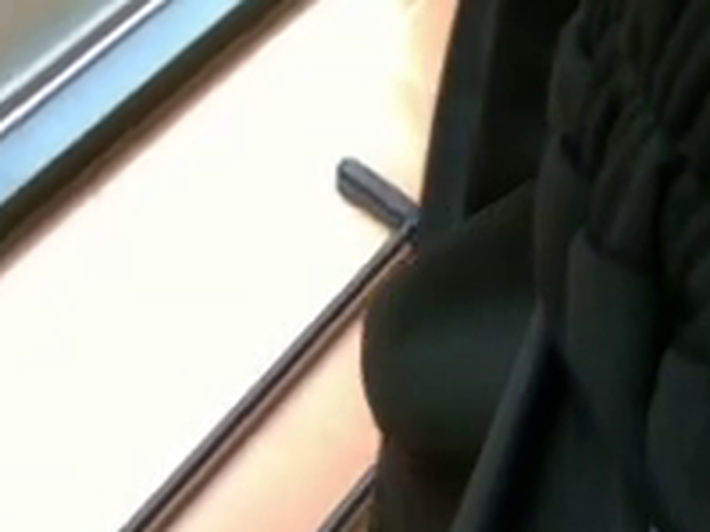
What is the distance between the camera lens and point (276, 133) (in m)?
1.588

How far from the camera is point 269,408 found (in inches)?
56.02

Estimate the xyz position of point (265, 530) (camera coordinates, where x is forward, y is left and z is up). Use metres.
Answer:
(1.359, 0.093, -0.298)

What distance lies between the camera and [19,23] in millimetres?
1488

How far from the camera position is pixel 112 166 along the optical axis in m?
1.576

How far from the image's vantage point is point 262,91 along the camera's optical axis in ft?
5.319

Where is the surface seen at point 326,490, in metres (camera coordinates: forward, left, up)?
(1.373, 0.027, -0.259)

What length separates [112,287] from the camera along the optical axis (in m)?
1.504

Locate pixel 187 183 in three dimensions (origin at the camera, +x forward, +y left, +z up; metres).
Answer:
(1.563, 0.201, 0.104)

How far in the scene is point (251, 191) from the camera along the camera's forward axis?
5.092 ft

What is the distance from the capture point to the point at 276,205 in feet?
5.059

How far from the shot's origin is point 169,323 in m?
1.478
